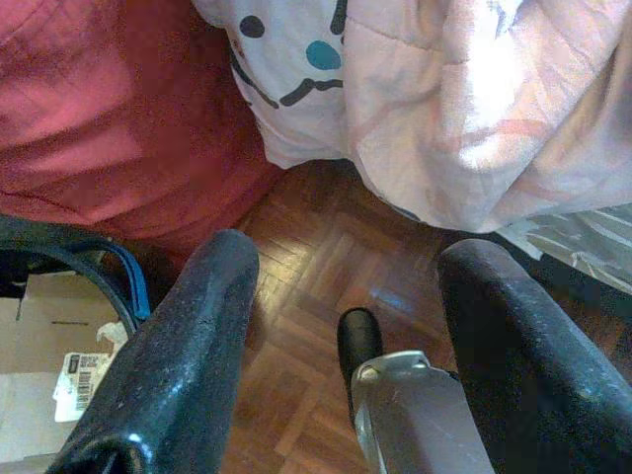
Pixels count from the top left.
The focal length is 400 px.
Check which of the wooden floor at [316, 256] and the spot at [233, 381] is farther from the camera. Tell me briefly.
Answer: The wooden floor at [316, 256] lies farther out.
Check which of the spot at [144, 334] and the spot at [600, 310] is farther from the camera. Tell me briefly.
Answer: The spot at [600, 310] lies farther out.
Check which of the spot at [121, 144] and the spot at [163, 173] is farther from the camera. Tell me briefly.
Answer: The spot at [163, 173] lies farther out.
